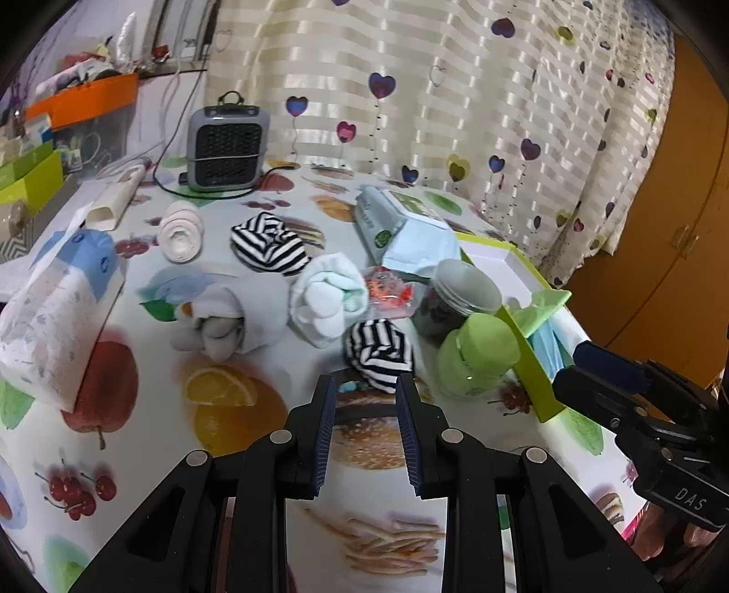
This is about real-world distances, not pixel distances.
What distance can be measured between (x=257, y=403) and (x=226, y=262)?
154mm

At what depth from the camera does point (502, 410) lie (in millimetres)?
223

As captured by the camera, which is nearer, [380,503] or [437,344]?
[380,503]

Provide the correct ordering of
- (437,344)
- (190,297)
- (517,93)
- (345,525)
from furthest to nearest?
1. (517,93)
2. (437,344)
3. (190,297)
4. (345,525)

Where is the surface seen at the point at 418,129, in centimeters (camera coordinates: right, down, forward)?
(12.4, -41.0, 53.6)

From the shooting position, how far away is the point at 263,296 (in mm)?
182

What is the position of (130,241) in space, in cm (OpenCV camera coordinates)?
(-27.1, -7.9, 23.4)

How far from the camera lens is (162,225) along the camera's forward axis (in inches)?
8.10

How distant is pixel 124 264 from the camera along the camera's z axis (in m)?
0.211

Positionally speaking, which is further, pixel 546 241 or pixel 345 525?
pixel 546 241

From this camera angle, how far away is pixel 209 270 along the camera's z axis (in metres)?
0.242

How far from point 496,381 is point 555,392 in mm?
93

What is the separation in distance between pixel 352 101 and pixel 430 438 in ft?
2.054

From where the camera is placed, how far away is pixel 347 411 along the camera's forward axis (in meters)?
0.188

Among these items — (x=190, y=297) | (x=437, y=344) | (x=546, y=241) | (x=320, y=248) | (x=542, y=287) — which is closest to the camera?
(x=190, y=297)

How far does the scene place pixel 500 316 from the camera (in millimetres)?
282

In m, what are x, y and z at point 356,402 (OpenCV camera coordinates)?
(-0.005, 0.066, 0.194)

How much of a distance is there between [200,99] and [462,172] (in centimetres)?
65.8

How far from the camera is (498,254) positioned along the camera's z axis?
16.94 inches

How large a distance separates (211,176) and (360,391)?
0.350 meters

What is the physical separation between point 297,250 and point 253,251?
42 mm

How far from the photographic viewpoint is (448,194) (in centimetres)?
62.8

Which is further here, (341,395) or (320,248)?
(320,248)
